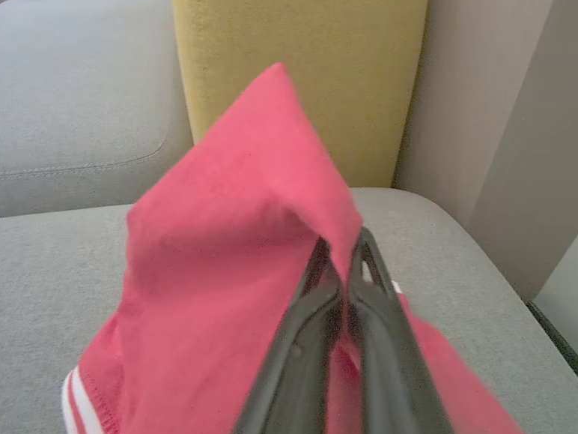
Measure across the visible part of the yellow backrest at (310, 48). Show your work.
True span ≈ 29.7 cm
Endpoints: (179, 48), (419, 48)
Span in the image = 419 − 179 = 240 px
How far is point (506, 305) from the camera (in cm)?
33.2
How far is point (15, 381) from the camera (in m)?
0.224
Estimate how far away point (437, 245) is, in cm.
39.9
